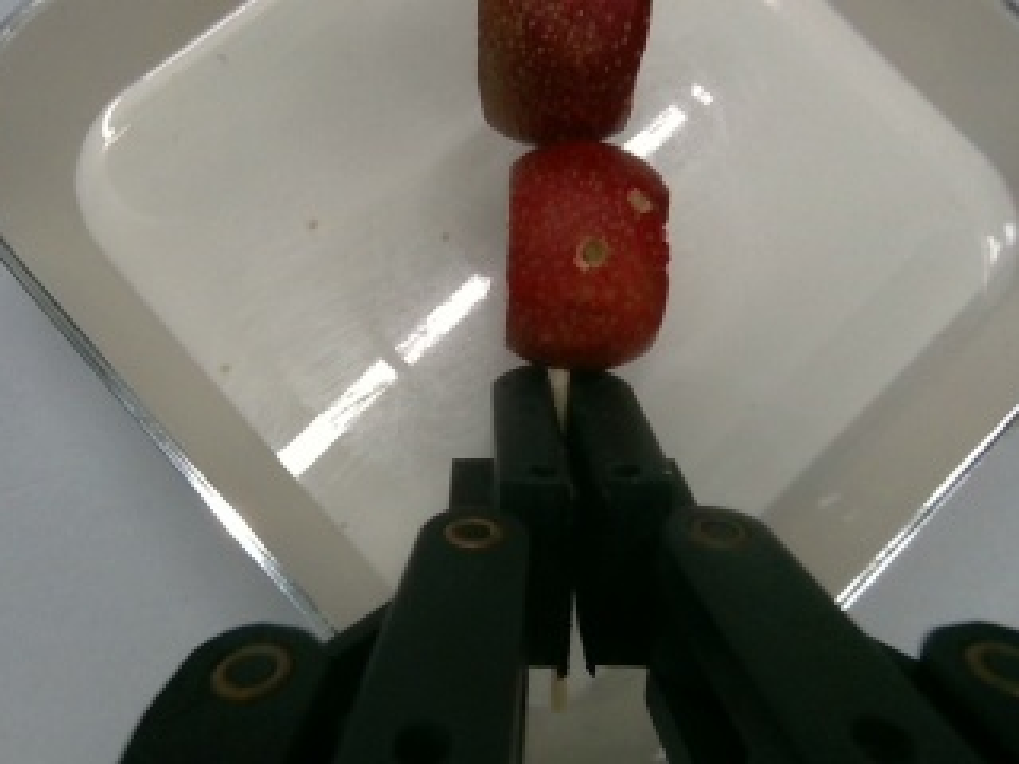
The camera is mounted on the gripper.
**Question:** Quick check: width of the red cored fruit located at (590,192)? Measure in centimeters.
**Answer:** 1.9 centimeters

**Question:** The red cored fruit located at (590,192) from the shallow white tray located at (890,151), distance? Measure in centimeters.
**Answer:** 8.1 centimeters

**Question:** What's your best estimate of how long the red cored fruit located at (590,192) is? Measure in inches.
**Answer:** 1.1 inches

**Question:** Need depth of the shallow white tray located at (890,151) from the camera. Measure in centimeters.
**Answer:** 12.9 centimeters

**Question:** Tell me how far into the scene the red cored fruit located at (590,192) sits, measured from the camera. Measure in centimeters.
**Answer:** 8.4 centimeters

